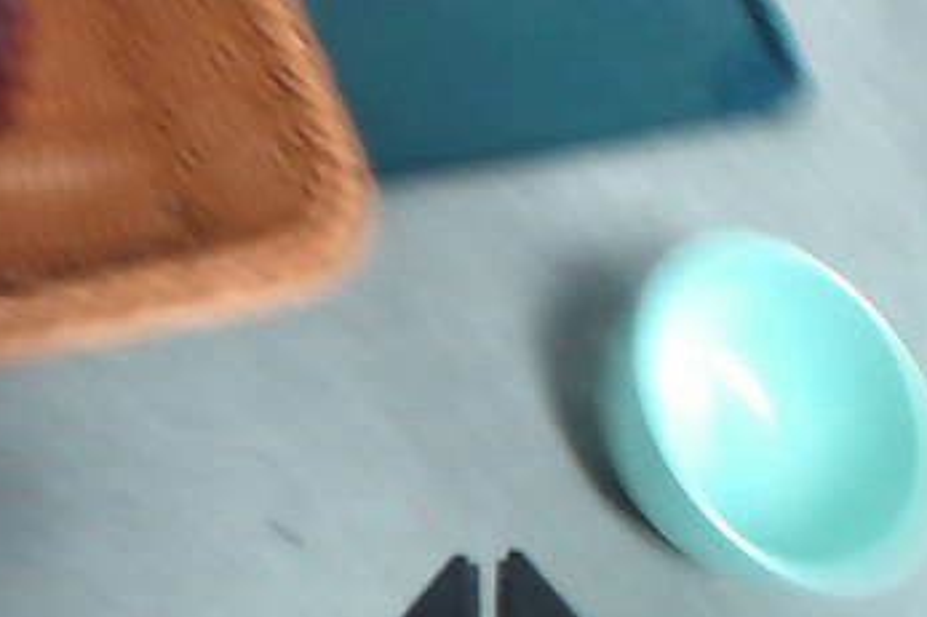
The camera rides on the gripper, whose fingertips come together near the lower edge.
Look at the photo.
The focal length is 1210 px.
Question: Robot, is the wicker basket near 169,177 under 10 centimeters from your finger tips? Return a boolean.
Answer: false

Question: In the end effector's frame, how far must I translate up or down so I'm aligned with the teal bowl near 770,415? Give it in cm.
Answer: 13.3 centimeters down

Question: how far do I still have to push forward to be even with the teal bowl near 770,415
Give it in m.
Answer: about 0.314 meters

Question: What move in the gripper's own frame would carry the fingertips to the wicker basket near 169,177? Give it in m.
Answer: 0.100 meters to the left, 0.025 meters down and 0.257 meters forward

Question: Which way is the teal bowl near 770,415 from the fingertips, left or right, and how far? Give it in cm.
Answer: 10.6 centimeters to the right

